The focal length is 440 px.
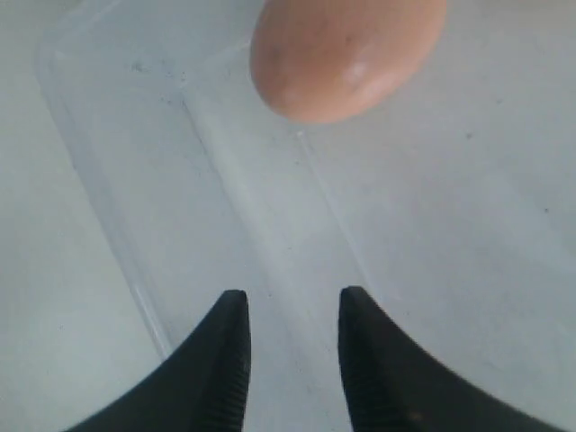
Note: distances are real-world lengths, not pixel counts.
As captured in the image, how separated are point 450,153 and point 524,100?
27 mm

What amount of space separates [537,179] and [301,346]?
0.338ft

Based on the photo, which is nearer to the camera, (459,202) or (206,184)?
(459,202)

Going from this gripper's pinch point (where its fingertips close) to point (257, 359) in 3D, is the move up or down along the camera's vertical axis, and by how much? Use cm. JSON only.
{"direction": "down", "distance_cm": 3.2}

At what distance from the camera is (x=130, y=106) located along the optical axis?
0.185 metres

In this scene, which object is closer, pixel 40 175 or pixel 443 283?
pixel 443 283

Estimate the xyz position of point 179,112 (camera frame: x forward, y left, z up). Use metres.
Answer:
(0.178, 0.043, 0.035)

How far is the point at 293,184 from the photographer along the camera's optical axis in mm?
167

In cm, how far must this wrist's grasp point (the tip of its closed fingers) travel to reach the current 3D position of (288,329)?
5.8

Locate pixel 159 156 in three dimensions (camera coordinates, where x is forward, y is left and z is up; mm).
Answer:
(184, 52, 18)

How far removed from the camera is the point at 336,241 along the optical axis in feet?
0.541

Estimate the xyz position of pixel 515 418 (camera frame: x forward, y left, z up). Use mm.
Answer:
(62, -32, -30)

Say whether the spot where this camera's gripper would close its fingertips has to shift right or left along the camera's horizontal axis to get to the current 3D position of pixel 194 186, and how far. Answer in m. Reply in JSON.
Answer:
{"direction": "left", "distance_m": 0.039}

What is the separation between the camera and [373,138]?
0.156 meters

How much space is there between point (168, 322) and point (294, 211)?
76 mm

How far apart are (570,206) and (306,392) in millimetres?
115

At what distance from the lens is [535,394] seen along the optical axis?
0.150 meters

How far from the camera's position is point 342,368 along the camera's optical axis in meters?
0.113

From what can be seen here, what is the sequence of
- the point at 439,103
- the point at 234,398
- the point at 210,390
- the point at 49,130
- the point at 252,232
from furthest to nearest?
the point at 49,130 → the point at 252,232 → the point at 439,103 → the point at 234,398 → the point at 210,390

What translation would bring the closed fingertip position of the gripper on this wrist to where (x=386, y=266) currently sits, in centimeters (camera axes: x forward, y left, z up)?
(4.0, -3.4, 0.9)

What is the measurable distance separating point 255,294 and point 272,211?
0.035 metres

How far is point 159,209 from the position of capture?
187 mm

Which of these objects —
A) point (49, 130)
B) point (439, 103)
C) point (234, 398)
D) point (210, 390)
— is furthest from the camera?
point (49, 130)

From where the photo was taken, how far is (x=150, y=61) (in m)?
0.179

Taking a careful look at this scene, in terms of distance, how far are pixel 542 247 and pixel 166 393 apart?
0.126 metres

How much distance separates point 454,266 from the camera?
0.153 m

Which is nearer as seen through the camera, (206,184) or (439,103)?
(439,103)
